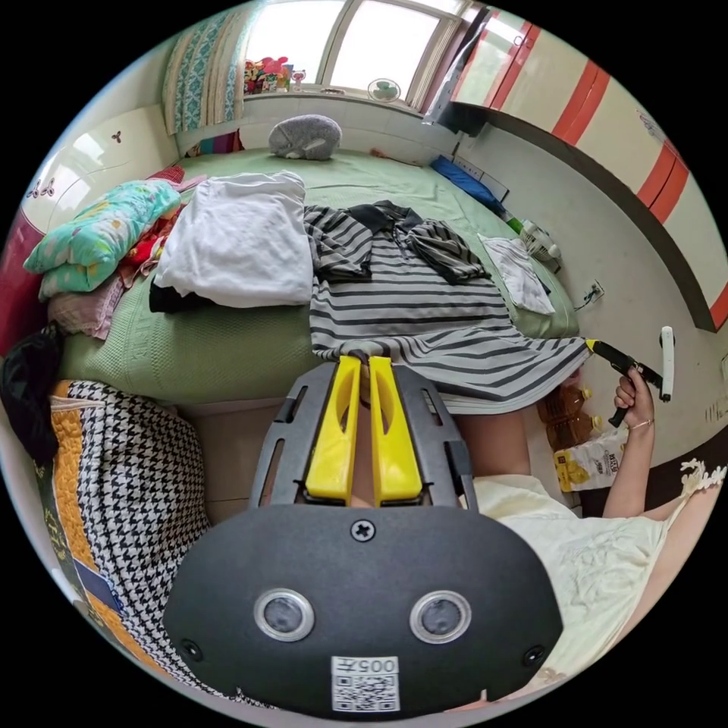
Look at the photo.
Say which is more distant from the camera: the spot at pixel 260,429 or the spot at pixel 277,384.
the spot at pixel 260,429
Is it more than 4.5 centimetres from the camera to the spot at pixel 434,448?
yes
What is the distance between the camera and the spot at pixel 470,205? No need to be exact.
roughly 91 centimetres
